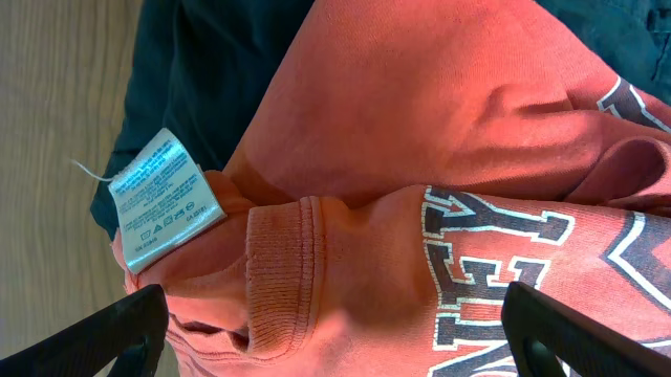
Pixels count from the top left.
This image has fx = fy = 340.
Which way in the image, up or down, should the robot move the white label to put it at the coral-red garment at 438,100?
Up

Toward which side of the frame must the white label be moved to get to the coral-red garment at 438,100? Say left or right.
Right

